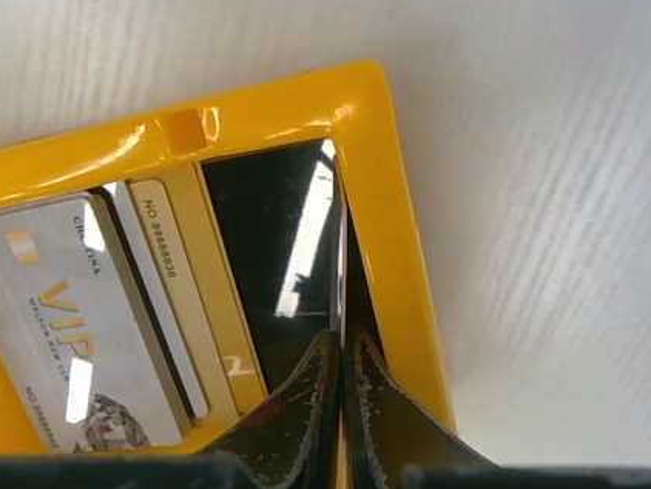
point (431, 99) distance from viewpoint: 0.169 metres
point (431, 99) to point (298, 454) dist: 0.119 metres
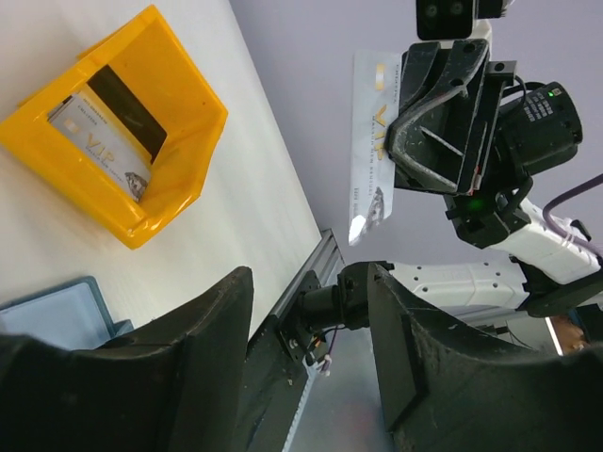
point (373, 394) distance from viewpoint: 0.802 metres
point (219, 414) to point (477, 256) dist: 0.820 metres
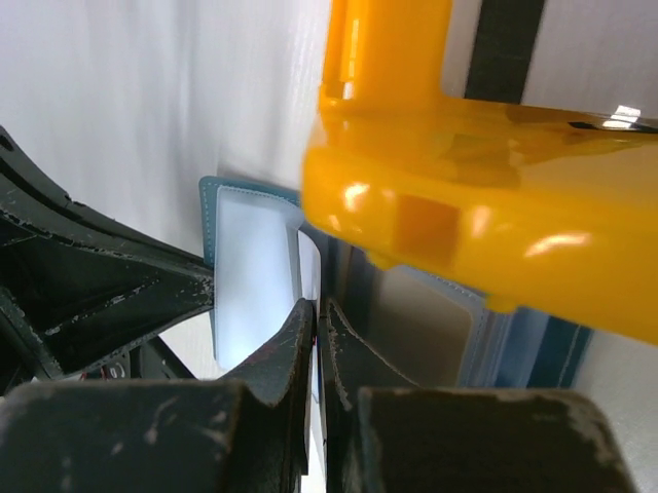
point (136, 336) distance from viewpoint: 0.181 metres
point (75, 262) to point (253, 205) dist: 0.076 metres
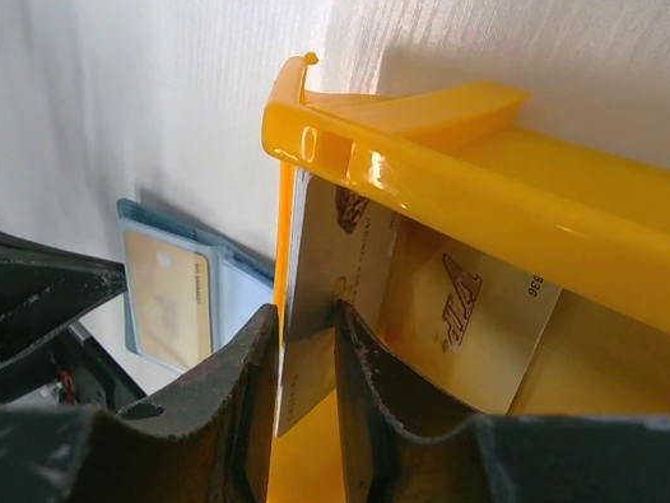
point (270, 288) distance from viewpoint: 0.214 metres
point (270, 288) to point (61, 453) dist: 0.183 metres
